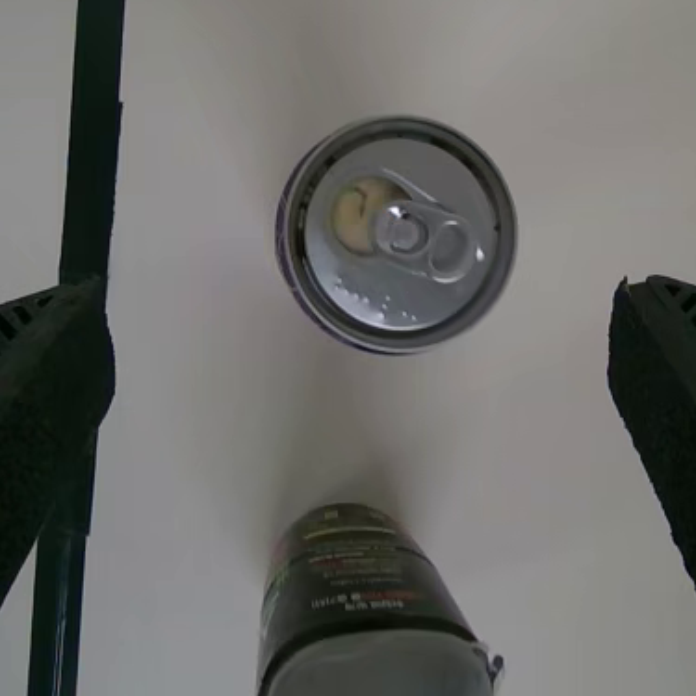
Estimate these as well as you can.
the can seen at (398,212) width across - 6 centimetres.
